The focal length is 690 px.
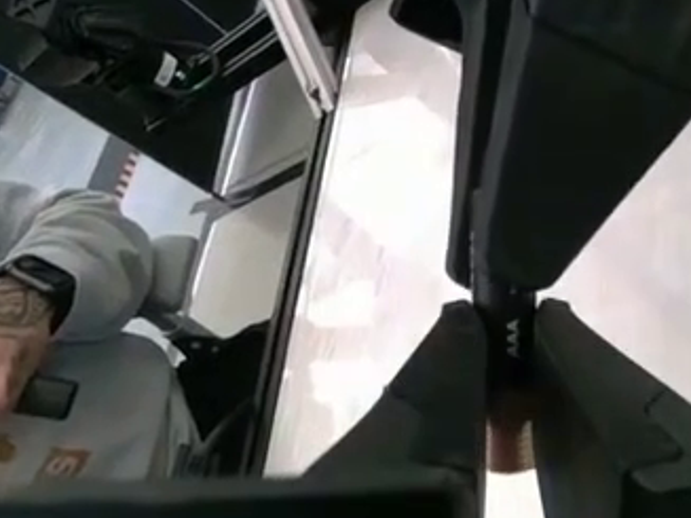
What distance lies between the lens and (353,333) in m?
0.379

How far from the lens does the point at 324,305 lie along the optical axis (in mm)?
412

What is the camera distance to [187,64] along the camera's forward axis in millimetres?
720

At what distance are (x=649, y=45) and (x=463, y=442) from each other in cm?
5.9

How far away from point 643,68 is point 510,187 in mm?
24

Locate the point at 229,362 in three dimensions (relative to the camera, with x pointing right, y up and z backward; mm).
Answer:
(-134, -122, -847)

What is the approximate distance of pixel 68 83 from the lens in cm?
70.8

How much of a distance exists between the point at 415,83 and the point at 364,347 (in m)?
0.186

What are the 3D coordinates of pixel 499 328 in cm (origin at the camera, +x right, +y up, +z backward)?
(2.3, -1.0, -9.8)

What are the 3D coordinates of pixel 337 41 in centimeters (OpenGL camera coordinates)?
(-0.6, 17.9, -56.0)

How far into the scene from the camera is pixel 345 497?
0.036m

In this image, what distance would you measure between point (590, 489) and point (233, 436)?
1.226 ft

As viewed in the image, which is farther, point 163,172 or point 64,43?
point 163,172

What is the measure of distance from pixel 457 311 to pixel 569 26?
4.3 centimetres

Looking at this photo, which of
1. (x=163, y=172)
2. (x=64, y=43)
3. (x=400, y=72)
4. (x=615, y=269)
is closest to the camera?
(x=615, y=269)

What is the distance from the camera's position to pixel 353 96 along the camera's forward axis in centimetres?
50.2

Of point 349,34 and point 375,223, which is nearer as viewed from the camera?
point 375,223

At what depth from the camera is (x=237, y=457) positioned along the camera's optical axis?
0.409 m

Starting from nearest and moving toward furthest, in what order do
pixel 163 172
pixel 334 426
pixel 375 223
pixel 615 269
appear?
pixel 615 269, pixel 334 426, pixel 375 223, pixel 163 172

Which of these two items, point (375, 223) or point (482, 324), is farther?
point (375, 223)

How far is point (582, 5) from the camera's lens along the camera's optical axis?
3.37 inches

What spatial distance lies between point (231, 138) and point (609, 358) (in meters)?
2.726

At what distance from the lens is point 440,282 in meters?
0.346
